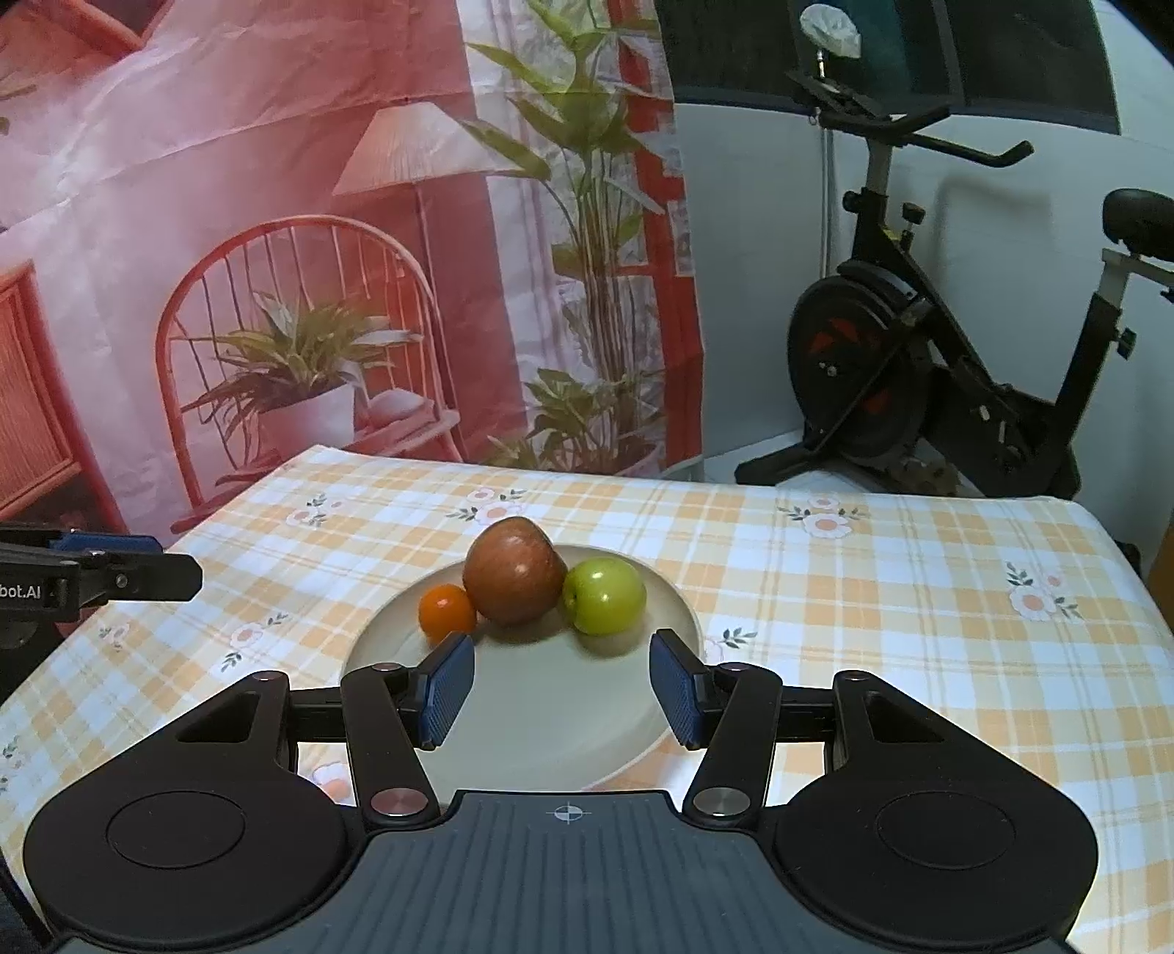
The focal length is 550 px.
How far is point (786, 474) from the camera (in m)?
1.36
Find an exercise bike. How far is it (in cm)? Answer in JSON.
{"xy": [918, 382], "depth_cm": 97.0}
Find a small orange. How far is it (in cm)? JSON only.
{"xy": [446, 607], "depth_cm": 31.2}
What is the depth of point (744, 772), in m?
0.06
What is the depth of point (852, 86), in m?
1.07
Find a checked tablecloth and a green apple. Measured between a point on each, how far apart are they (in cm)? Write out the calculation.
Checked tablecloth: at (881, 588), depth: about 30.9 cm
Green apple: at (604, 595), depth: about 29.3 cm
Offset across the image: about 18.4 cm
Depth offset = 30.9 - 29.3 = 1.6 cm
Total distance = sqrt(offset across the image^2 + depth offset^2) = sqrt(18.4^2 + 1.6^2) = 18.5 cm
